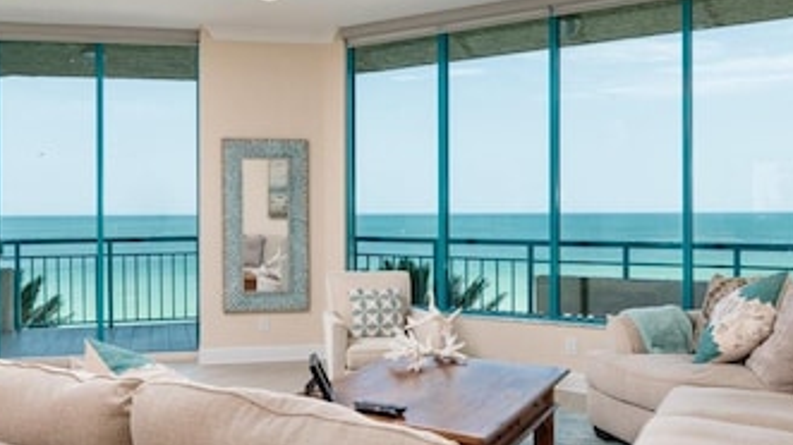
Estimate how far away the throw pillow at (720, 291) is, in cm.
393.0
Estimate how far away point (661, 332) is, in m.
3.883
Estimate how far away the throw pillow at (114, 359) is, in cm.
230.0
